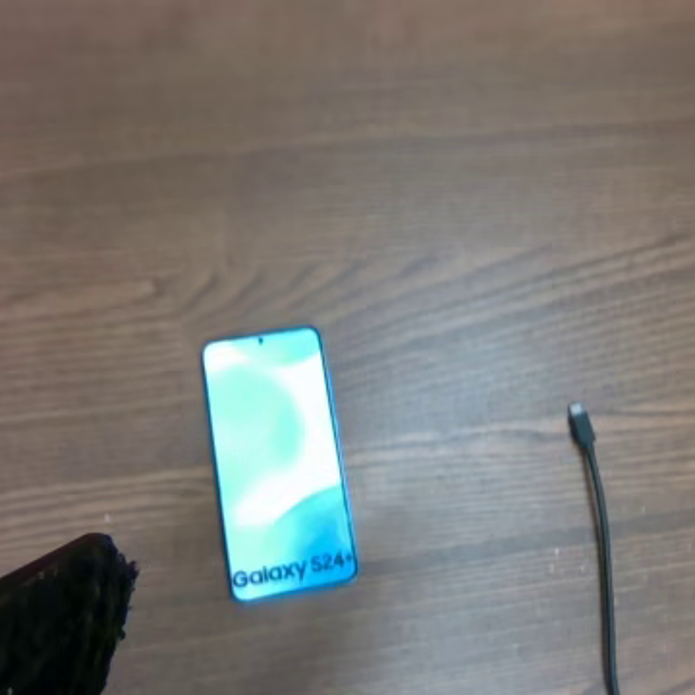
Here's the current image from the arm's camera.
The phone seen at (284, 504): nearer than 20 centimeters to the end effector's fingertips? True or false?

false

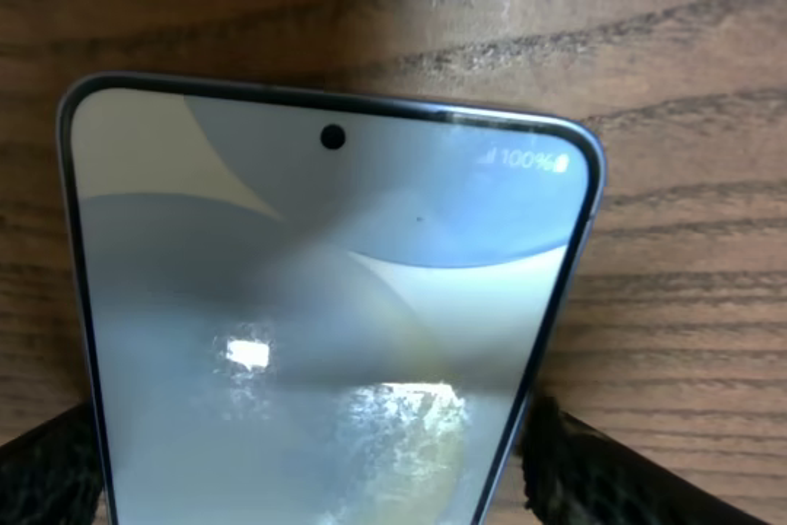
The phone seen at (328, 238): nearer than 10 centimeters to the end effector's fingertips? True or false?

true

